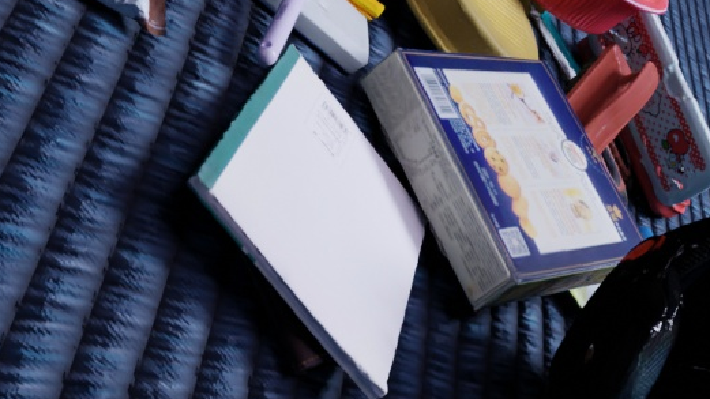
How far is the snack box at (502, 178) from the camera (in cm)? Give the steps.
Edges: (433, 52), (556, 293)
Physical size across the view ≈ 19.1 cm
Size in pixels = √((556 - 433)² + (293 - 52)²) = 271 px
Focal length ≈ 1250 px
Depth = focal length × physical size / size in pixels = 1250 × 19.1 / 271 = 88.1 cm
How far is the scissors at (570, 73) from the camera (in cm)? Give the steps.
Edges: (535, 6), (624, 196)
Physical size across the view ≈ 19.1 cm
Size in pixels = √((624 - 535)² + (196 - 6)²) = 210 px
Depth = focal length × physical size / size in pixels = 1250 × 19.1 / 210 = 113.7 cm
